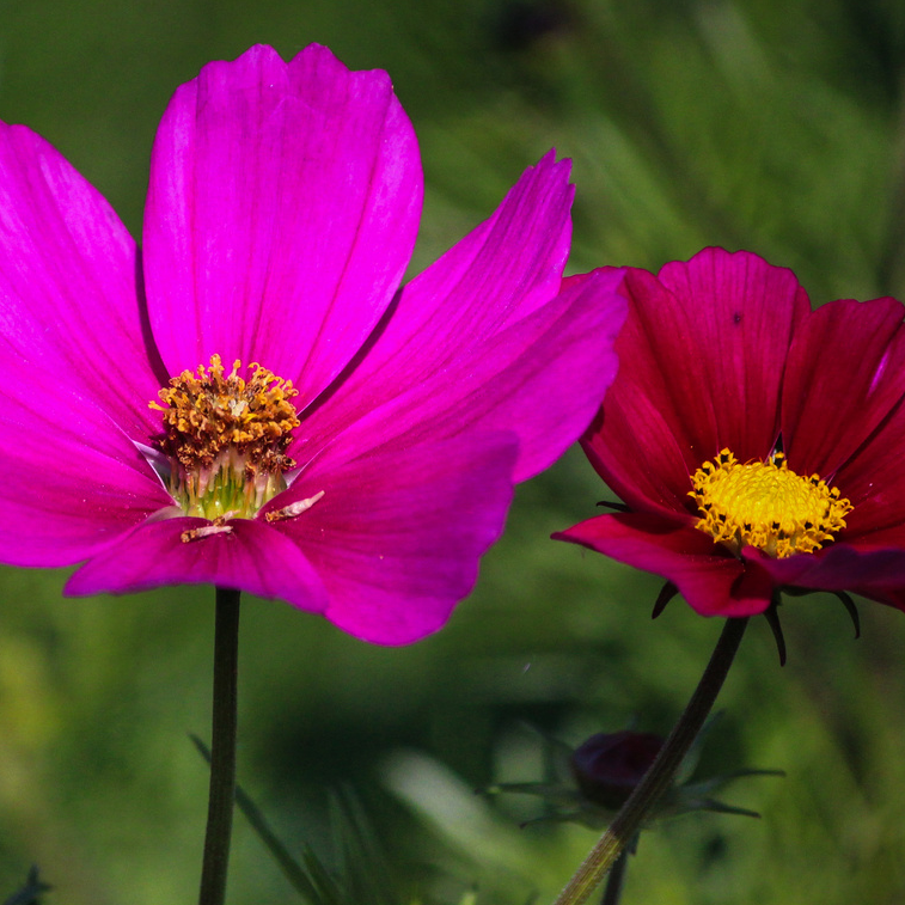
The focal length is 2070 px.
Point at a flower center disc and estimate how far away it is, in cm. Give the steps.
Position in the image: (766, 506)
Edges: (690, 488), (843, 524)
Apparent size = √((843 − 690)² + (524 − 488)²) = 157 px
Physical size ≈ 1.3 cm
Distance = focal length × physical size ÷ apparent size = 2070 × 1.3 ÷ 157 = 17.1 cm
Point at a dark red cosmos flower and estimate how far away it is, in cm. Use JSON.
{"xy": [811, 450], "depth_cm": 18.1}
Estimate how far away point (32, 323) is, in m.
0.187
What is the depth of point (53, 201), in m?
0.188
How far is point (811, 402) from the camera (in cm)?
18.1
